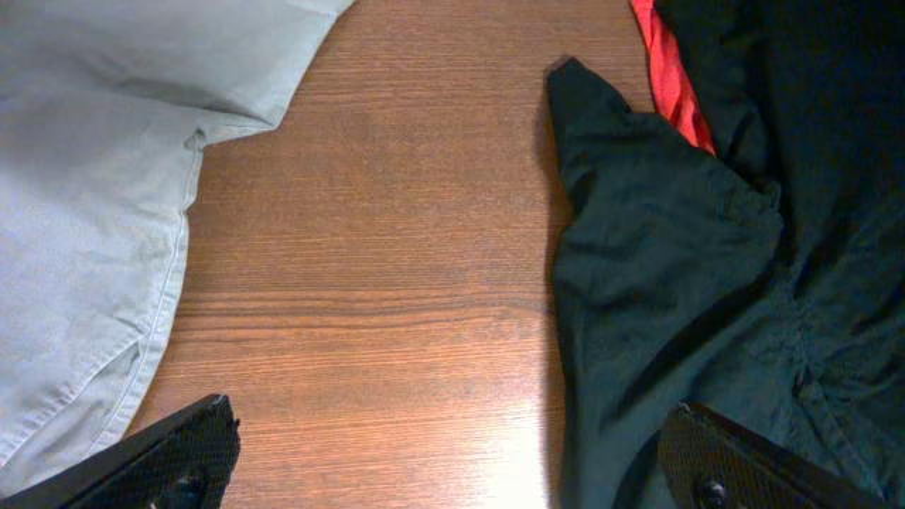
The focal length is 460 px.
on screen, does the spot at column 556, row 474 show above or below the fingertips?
below
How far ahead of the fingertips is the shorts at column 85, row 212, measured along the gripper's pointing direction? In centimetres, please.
roughly 24.3 centimetres
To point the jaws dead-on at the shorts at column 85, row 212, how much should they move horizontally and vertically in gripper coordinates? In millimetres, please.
269 millimetres to the left and 41 millimetres down
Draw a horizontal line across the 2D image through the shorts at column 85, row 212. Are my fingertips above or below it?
below
